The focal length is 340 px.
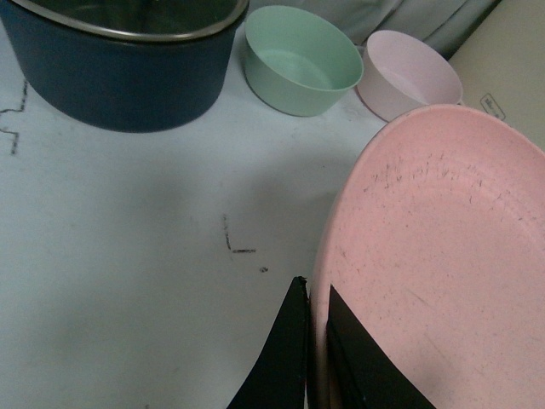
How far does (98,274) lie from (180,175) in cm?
9.1

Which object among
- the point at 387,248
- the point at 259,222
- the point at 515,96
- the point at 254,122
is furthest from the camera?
the point at 515,96

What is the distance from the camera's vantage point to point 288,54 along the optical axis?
0.366 metres

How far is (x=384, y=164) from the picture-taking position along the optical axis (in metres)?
0.148

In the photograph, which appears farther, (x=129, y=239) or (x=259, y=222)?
(x=259, y=222)

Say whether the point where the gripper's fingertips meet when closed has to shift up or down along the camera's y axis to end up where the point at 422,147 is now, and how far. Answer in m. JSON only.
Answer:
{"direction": "up", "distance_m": 0.051}

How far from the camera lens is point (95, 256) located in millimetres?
207

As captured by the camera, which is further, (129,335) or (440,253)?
(129,335)

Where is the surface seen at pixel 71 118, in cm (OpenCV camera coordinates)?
(-15.0, -6.9, 25.2)

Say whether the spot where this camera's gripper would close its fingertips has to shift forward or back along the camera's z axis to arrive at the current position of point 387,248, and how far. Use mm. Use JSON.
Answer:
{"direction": "forward", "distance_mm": 39}

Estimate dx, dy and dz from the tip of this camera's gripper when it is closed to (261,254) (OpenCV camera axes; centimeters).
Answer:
(-1.7, 1.1, 14.2)

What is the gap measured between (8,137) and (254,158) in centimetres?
17.5

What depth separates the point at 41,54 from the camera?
20.3 cm

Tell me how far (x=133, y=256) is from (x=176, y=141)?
10.3 cm

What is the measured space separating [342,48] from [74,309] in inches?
12.96

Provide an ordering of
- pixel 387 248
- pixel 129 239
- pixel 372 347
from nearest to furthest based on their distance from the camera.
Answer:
pixel 372 347 → pixel 387 248 → pixel 129 239

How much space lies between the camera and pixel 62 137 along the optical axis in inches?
9.52

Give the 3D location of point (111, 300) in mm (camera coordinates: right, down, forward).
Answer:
(-94, 53, 197)

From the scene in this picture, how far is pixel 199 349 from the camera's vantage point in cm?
19.8

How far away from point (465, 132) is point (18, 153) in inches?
10.74

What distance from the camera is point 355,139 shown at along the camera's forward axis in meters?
0.342

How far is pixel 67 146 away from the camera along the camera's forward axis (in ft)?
0.787

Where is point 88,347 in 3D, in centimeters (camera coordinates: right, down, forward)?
(-10.0, 7.4, 18.2)

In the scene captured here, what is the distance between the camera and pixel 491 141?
0.176 meters

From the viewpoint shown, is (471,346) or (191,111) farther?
(191,111)

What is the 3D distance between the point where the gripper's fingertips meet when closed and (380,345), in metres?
0.046
